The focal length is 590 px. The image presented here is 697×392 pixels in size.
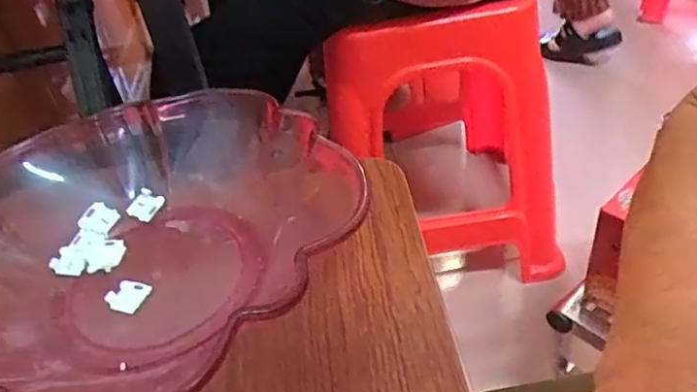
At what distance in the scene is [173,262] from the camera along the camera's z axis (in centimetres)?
36.5

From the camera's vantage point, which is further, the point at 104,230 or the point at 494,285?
the point at 494,285

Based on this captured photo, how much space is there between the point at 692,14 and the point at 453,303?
1.44 m

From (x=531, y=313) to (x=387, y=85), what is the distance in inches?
17.19

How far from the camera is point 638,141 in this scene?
183.8 cm

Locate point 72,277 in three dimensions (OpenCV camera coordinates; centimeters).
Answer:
(-17.1, 5.1, 36.6)

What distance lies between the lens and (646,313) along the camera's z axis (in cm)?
21.5

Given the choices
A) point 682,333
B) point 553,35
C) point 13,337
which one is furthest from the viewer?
point 553,35

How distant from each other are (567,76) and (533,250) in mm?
856

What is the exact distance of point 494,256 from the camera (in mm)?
1059

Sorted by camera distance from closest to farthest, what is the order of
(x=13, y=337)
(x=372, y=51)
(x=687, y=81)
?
(x=13, y=337), (x=372, y=51), (x=687, y=81)

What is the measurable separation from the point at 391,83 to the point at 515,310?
1.408 ft

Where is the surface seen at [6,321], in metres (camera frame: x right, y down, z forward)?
(-0.191, 0.070, 0.330)

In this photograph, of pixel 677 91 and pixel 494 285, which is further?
pixel 677 91

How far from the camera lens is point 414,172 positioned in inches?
52.75

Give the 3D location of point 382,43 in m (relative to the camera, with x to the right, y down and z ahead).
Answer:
(0.046, -0.202, 0.780)

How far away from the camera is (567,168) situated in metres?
1.81

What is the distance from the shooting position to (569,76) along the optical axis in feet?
5.45

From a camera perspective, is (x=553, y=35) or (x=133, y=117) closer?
(x=133, y=117)

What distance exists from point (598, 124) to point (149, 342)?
171.0cm

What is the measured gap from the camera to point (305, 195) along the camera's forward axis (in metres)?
0.35

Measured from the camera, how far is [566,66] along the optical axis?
1631 mm

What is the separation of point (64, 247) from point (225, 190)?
109mm
